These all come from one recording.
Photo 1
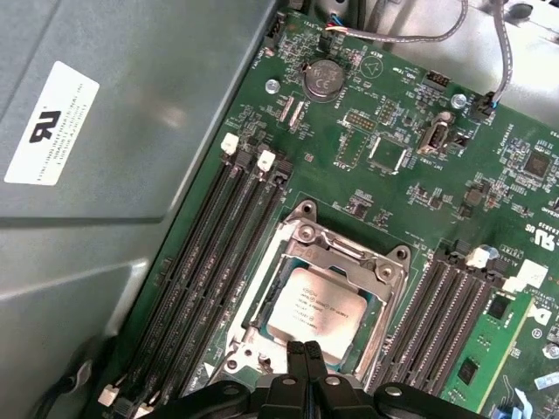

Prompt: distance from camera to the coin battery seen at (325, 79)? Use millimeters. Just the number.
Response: 183

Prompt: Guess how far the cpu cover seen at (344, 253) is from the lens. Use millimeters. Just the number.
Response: 182

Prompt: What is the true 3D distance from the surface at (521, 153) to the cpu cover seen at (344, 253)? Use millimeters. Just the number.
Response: 109

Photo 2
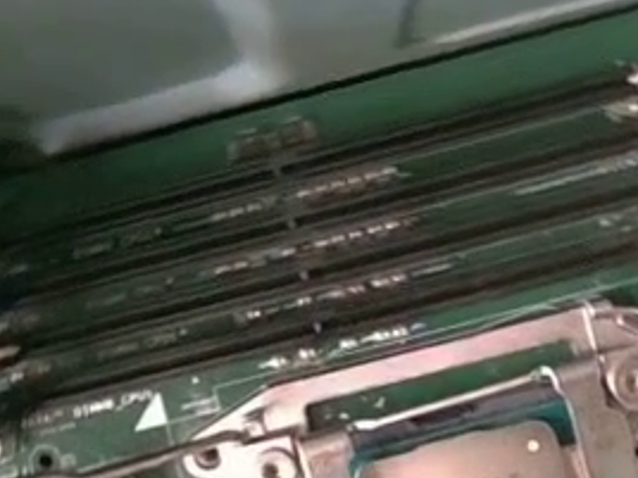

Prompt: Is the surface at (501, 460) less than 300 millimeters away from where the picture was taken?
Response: Yes

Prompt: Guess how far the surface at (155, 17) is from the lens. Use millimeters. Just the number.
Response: 133

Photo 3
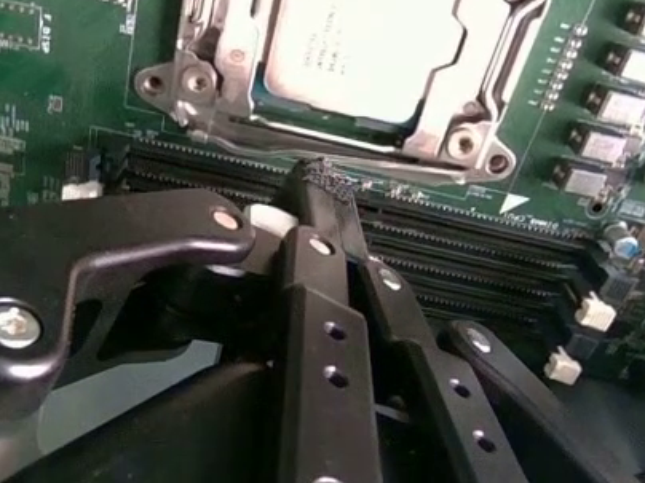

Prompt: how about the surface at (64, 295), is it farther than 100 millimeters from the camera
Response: No

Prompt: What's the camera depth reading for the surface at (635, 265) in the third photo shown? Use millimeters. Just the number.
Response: 192

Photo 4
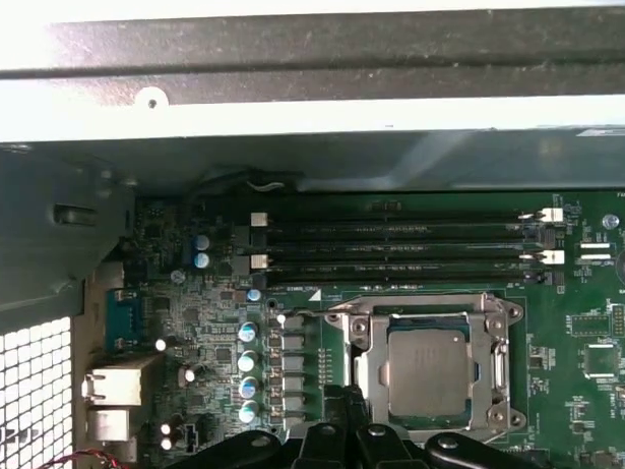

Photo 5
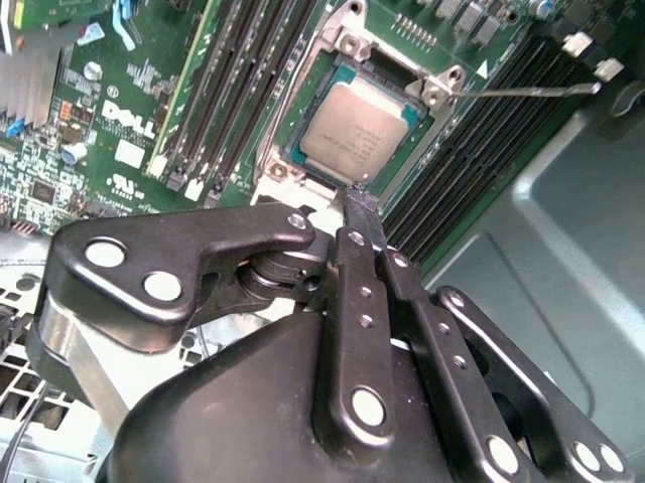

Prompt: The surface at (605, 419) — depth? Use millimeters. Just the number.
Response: 130

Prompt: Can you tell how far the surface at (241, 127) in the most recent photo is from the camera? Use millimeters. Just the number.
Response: 198

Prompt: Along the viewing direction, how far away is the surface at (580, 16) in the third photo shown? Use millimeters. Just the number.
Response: 157

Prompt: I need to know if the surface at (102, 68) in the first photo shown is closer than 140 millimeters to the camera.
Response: Yes

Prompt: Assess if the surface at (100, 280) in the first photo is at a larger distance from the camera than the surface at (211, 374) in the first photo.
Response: No

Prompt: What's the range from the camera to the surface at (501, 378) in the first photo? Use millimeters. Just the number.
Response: 182

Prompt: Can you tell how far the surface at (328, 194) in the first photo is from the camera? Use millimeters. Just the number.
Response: 188

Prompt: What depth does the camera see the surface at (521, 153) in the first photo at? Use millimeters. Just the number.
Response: 183

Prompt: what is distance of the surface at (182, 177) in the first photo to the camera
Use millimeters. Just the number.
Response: 183

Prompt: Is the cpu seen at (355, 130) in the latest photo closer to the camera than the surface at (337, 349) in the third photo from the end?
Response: No

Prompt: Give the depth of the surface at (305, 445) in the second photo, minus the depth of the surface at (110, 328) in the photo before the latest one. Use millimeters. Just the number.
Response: -31

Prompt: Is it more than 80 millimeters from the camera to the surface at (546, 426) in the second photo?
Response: Yes

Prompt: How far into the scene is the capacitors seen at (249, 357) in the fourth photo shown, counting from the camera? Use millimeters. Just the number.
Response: 202

